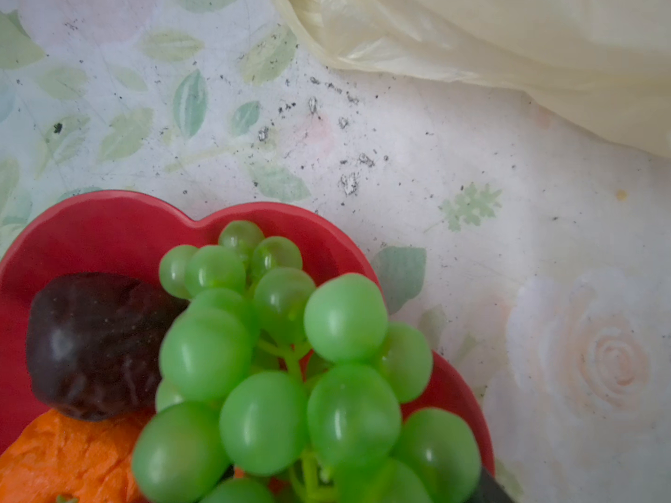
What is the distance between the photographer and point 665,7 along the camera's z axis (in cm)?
10.2

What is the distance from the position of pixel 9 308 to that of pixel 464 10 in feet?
0.684

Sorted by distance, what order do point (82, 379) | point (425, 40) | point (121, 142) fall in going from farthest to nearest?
point (121, 142)
point (425, 40)
point (82, 379)

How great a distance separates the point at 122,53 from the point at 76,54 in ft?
0.088

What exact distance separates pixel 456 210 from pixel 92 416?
0.190 m

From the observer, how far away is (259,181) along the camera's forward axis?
0.180 meters

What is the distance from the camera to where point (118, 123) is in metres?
0.186

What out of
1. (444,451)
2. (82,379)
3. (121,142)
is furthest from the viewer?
(121,142)

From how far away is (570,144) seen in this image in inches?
7.12

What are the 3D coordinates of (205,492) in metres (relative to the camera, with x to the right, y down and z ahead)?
(-0.028, 0.049, 0.065)

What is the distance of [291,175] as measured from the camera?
180 mm

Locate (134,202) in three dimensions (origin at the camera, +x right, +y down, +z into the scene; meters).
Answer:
(-0.081, -0.018, 0.129)

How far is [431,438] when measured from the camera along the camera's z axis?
0.069 meters

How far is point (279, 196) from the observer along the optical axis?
7.05 inches

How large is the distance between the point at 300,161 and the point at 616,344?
198 mm

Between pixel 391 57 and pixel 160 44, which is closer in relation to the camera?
pixel 391 57

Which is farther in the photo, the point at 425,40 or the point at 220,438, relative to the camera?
the point at 425,40

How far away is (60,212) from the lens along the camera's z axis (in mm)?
127

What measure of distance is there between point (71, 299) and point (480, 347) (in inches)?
7.33

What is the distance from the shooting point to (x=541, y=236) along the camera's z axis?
175 millimetres

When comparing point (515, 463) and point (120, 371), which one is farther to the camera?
point (515, 463)

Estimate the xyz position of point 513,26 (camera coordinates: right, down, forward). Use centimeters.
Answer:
(6.0, -7.1, 11.1)

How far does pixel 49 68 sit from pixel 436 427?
26.3 centimetres
